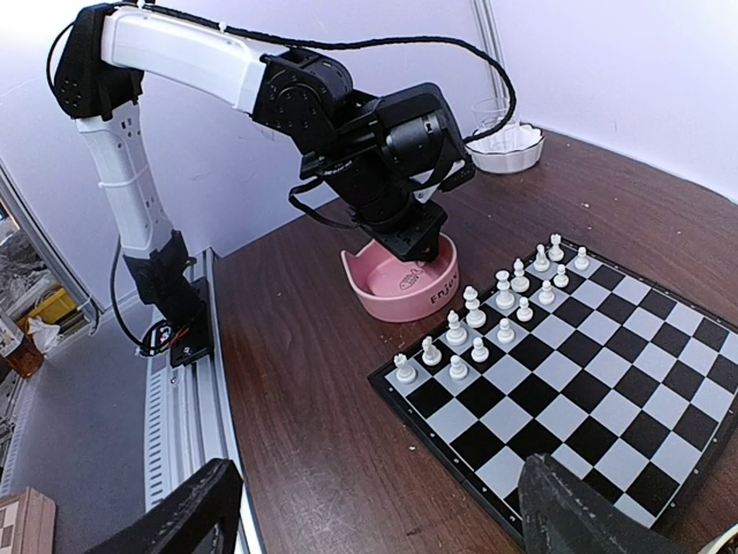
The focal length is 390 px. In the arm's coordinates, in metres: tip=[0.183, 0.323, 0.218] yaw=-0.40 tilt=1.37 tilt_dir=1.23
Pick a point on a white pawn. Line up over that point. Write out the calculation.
White pawn: at (457, 334)
Spot straight below the gripper: below the picture
Offset right in the picture ~ 0.025 m
Offset up in the picture ~ 0.217 m
Picture right, in the arm's axes = (cos(yaw), sin(yaw)) = (cos(-0.40), sin(-0.40)) = (0.921, -0.389)
Picture up, in the arm's axes = (-sin(yaw), cos(yaw)) = (0.389, 0.921)
Move = offset right * picture right + offset up * picture up = 0.025 * (0.921, -0.389) + 0.217 * (0.389, 0.921) = (0.107, 0.190) m
Target = tip + move = (0.183, 0.323) + (0.107, 0.190) = (0.290, 0.513) m
Length of the move = sqrt(0.107**2 + 0.190**2) = 0.218 m
Lined up already (within 0.02 m)? 0.218 >= 0.02, so no
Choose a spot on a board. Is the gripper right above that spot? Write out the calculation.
Board: at (616, 383)
Spot straight below the gripper: below the picture
Offset right in the picture ~ 0.147 m
Offset up in the picture ~ 0.124 m
Picture right, in the arm's axes = (cos(yaw), sin(yaw)) = (cos(-0.40), sin(-0.40)) = (0.921, -0.389)
Picture up, in the arm's axes = (-sin(yaw), cos(yaw)) = (0.389, 0.921)
Move = offset right * picture right + offset up * picture up = 0.147 * (0.921, -0.389) + 0.124 * (0.389, 0.921) = (0.184, 0.057) m
Target = tip + move = (0.183, 0.323) + (0.184, 0.057) = (0.367, 0.380) m
Length of the move = sqrt(0.184**2 + 0.057**2) = 0.193 m
Lined up (within 0.02 m)? 0.193 >= 0.02, so no
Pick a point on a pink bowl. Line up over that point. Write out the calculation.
Pink bowl: at (427, 293)
Spot straight below the gripper: below the picture
Offset right in the picture ~ 0.003 m
Offset up in the picture ~ 0.273 m
Picture right, in the arm's axes = (cos(yaw), sin(yaw)) = (cos(-0.40), sin(-0.40)) = (0.921, -0.389)
Picture up, in the arm's axes = (-sin(yaw), cos(yaw)) = (0.389, 0.921)
Move = offset right * picture right + offset up * picture up = 0.003 * (0.921, -0.389) + 0.273 * (0.389, 0.921) = (0.109, 0.250) m
Target = tip + move = (0.183, 0.323) + (0.109, 0.250) = (0.292, 0.573) m
Length of the move = sqrt(0.109**2 + 0.250**2) = 0.273 m
Lined up already (within 0.02 m)? 0.273 >= 0.02, so no
